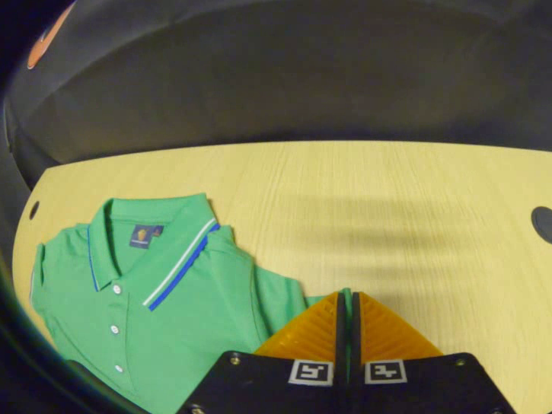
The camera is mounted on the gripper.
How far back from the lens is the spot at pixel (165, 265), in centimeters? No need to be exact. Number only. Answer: 20
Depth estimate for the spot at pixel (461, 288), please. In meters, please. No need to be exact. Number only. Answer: 0.12
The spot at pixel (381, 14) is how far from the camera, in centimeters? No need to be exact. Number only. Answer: 14
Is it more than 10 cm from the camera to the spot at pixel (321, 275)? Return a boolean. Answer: true
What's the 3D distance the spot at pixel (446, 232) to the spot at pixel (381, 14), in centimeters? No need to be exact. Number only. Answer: 23
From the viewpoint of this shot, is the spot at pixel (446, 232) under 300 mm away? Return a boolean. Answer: true
